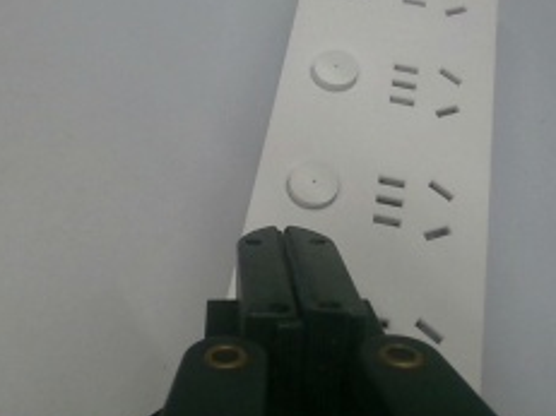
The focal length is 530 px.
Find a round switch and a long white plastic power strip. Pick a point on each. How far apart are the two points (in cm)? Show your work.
Round switch: at (314, 181), depth ~ 14.7 cm
Long white plastic power strip: at (376, 155), depth ~ 15.2 cm
Gap across the image ~ 2.1 cm
Depth gap = 15.2 - 14.7 = 0.5 cm
Distance = sqrt(gap across the image**2 + depth gap**2) = sqrt(2.1**2 + 0.5**2) = 2.2 cm
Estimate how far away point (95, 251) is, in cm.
17.4
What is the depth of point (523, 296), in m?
0.171
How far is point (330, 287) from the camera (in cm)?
8.2
